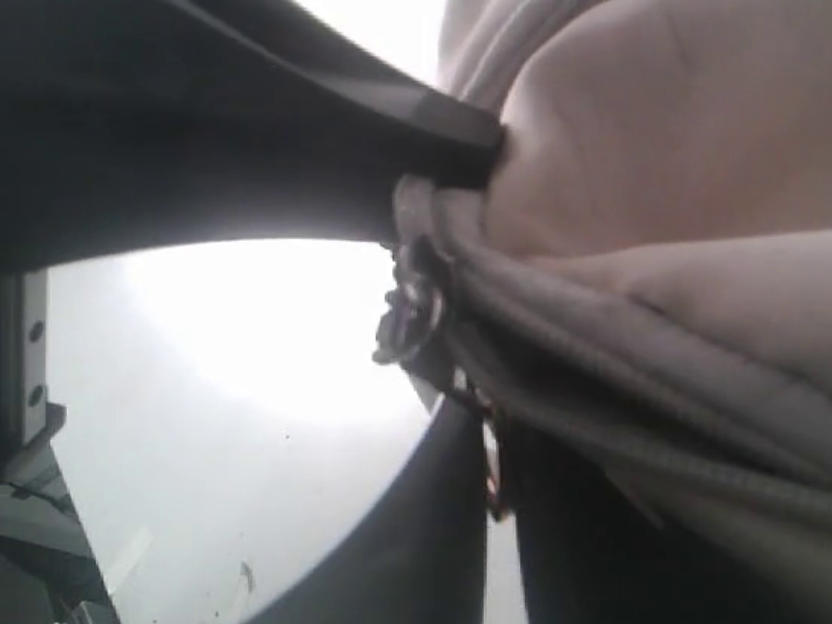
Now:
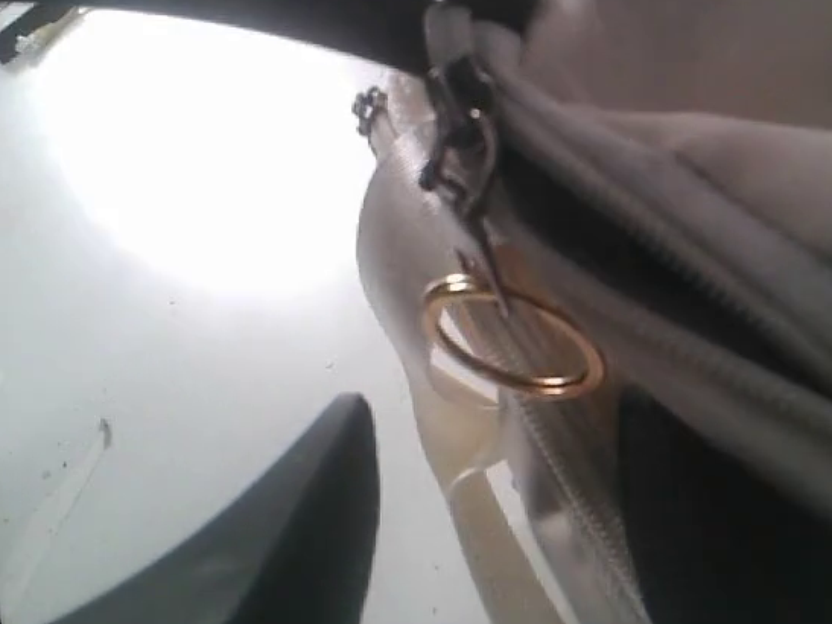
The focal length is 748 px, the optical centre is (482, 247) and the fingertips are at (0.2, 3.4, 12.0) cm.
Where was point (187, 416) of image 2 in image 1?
[317, 546]
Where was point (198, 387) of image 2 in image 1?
[322, 515]
